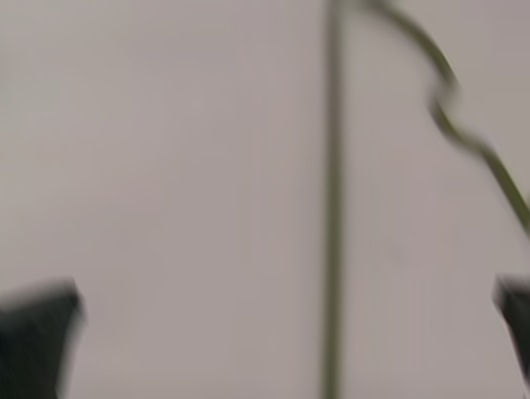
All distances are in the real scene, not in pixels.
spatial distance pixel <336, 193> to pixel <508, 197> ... 69 millimeters
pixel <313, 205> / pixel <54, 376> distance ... 135 millimeters
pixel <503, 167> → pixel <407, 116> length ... 42 millimeters
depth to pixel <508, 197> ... 238 millimeters
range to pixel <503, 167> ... 247 millimeters
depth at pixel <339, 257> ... 201 millimeters
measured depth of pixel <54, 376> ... 88 millimeters
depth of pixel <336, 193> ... 217 millimeters
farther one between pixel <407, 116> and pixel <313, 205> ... pixel <407, 116>
